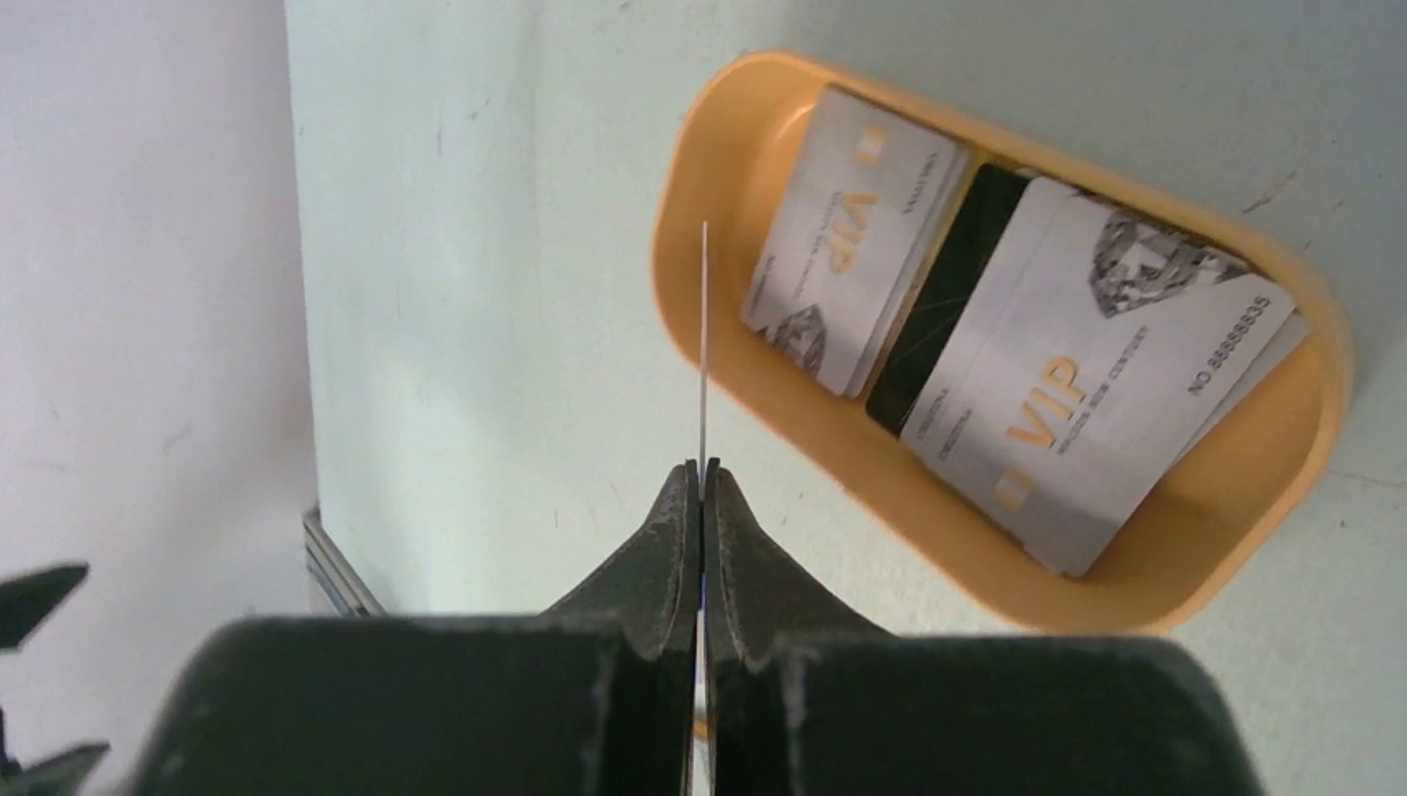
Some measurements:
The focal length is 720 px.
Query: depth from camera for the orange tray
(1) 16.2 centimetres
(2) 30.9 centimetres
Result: 1
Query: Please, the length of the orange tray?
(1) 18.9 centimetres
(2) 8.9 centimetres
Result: 1
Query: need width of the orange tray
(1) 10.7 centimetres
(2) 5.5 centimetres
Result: 1
